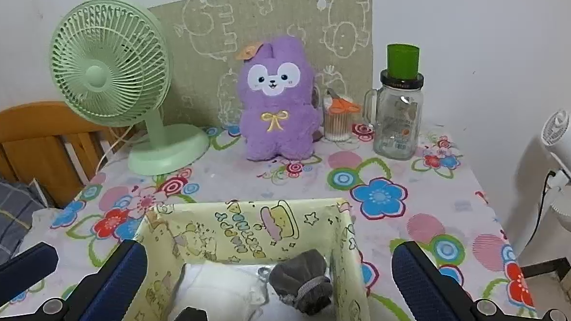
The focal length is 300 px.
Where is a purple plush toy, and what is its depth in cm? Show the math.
Location: (280, 121)
Opposite edges: (241, 100), (311, 96)
Apparent size = √((311 - 241)² + (100 - 96)²) = 70 px
Actual size ≈ 12.1 cm
Distance from the camera = focal length × actual size / apparent size = 300 × 12.1 / 70 = 51.9 cm
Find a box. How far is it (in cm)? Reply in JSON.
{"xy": [235, 232], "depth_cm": 28.7}
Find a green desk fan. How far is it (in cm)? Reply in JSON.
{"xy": [108, 58], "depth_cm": 35.8}
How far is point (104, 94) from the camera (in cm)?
38.9
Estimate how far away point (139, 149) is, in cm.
56.7
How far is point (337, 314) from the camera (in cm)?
23.5
